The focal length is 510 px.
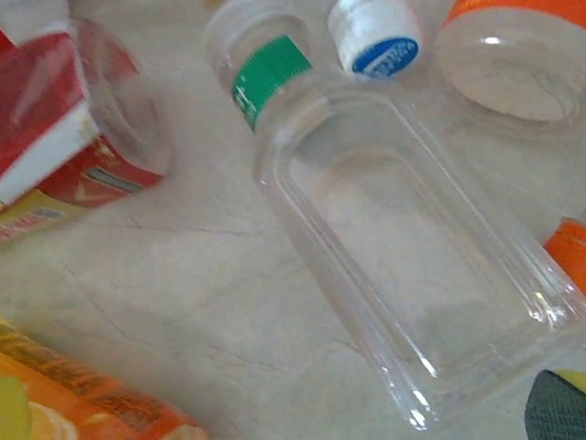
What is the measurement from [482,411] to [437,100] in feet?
0.387

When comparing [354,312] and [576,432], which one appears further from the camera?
[354,312]

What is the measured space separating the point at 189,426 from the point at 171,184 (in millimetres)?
108

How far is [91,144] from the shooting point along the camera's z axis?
179mm

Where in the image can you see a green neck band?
(271,78)

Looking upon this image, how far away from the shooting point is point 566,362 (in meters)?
0.172

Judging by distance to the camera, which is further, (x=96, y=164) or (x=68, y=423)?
(x=96, y=164)

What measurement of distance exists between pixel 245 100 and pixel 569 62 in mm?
103

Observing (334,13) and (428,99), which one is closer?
(334,13)

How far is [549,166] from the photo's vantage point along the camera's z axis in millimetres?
189

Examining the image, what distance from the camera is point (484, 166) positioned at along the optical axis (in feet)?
0.639

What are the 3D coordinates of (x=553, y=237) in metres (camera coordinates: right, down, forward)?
(0.083, 0.006, 0.164)

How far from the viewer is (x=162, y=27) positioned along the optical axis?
0.255m

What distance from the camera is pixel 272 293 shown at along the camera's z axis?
205 millimetres

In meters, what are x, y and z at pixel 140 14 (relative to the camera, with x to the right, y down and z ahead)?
(-0.076, -0.103, 0.246)

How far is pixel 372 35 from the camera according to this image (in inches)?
6.75

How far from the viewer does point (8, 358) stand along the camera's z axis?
17.6 centimetres

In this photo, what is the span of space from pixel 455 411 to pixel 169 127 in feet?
0.573
